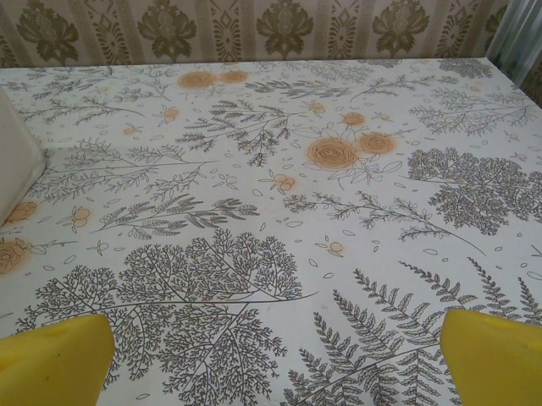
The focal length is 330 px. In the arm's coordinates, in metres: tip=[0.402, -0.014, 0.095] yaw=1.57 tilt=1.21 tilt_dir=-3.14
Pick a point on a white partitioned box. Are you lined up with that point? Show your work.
White partitioned box: pixel (21, 156)
Spot straight below the gripper: (279, 402)
Error right in the image: about -0.181 m
Error up in the image: about 0.149 m
Image right, in the arm's axes = (cos(yaw), sin(yaw)) = (cos(1.57), sin(1.57)) = (0.001, 1.000)
Image up, in the arm's axes = (-sin(yaw), cos(yaw)) = (-1.000, 0.001)
Move = error right * image right + error up * image up = -0.181 * (0.001, 1.000) + 0.149 * (-1.000, 0.001) = (-0.149, -0.181) m
Goal = tip + move = (0.402, -0.014) + (-0.149, -0.181) = (0.253, -0.195) m
Length of the move = sqrt((-0.149)^2 + (-0.181)^2) = 0.234 m
Lined up (within 0.02 m)? 0.234 >= 0.02, so no
